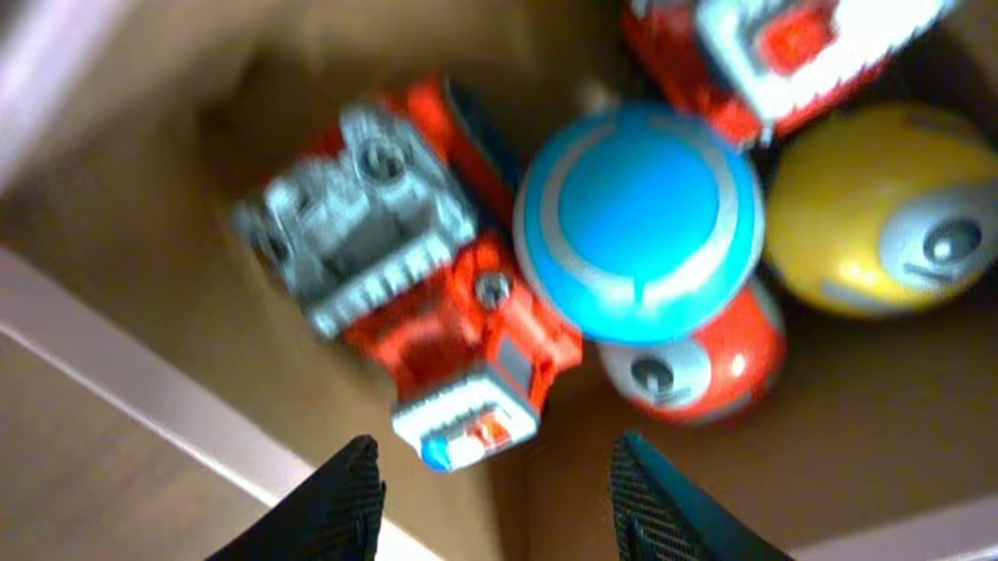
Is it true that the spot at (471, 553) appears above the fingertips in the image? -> no
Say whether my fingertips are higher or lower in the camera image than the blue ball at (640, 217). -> lower
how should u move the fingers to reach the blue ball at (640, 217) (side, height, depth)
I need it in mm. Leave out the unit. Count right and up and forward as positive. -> (29, 39, 27)
